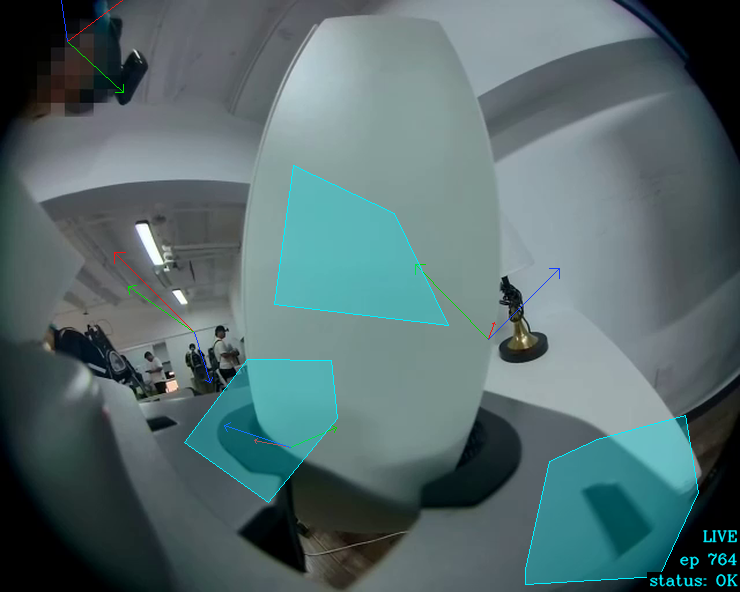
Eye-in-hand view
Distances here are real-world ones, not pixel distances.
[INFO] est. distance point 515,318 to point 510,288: 8.0 cm
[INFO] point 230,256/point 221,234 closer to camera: point 221,234
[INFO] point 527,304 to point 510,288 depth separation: 11.1 cm
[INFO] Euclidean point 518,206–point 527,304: 35.2 cm
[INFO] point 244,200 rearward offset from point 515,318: 79.8 cm
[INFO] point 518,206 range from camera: 46.9 cm
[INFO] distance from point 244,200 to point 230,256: 295.8 cm
